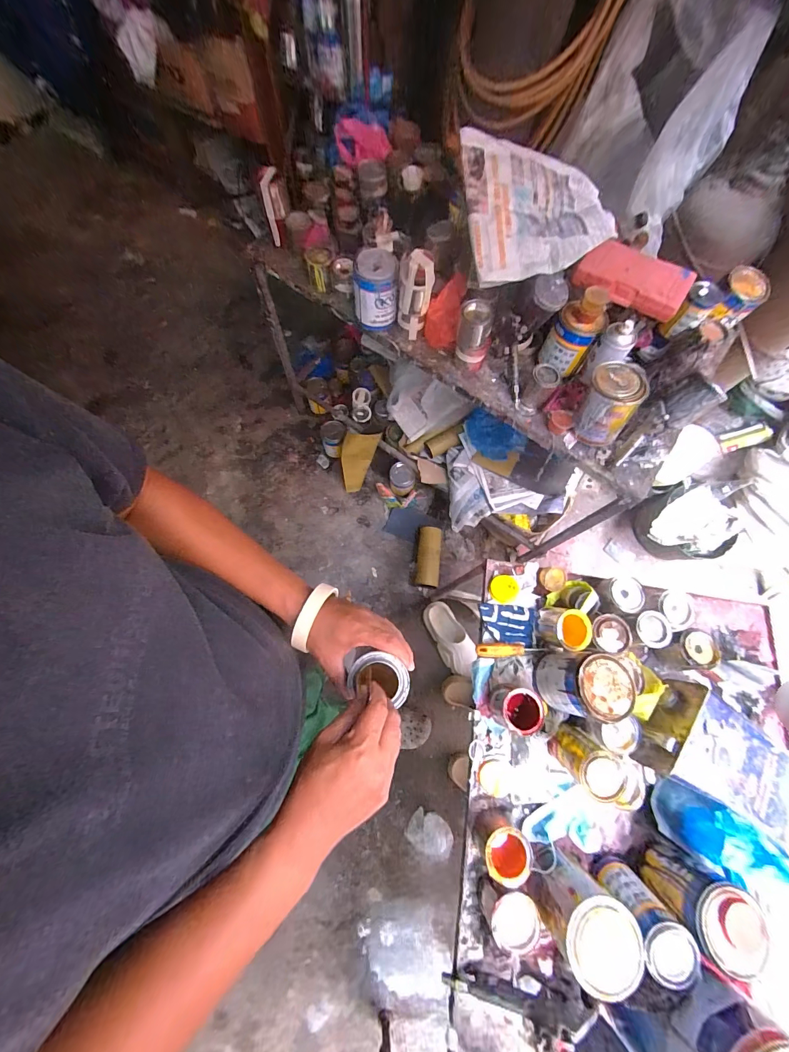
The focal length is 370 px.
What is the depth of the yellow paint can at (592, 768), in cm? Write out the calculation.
Edges: (557, 729), (620, 796)
Physical size ≈ 15.4 cm
Size in the image = √((620 − 557)² + (796 − 729)²) = 92 px
Depth = focal length × physical size / size in the image = 370 × 15.4 / 92 = 61.9 cm
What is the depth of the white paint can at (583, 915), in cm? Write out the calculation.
Edges: (543, 847), (625, 1001)
Physical size ≈ 26.1 cm
Size in the image = √((625 − 543)² + (1001 − 847)²) = 174 px
Depth = focal length × physical size / size in the image = 370 × 26.1 / 174 = 55.5 cm
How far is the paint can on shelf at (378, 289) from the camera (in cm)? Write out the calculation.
Edges: (376, 247), (373, 331)
Physical size ≈ 20.1 cm
Size in the image = √((376 − 373)² + (331 − 247)²) = 84 px
Depth = focal length × physical size / size in the image = 370 × 20.1 / 84 = 88.5 cm
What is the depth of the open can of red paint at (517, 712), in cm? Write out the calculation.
Edges: (489, 708), (546, 708)
Physical size ≈ 10.2 cm
Size in the image = 546 − 489 = 57 px
Depth = focal length × physical size / size in the image = 370 × 10.2 / 57 = 66.2 cm
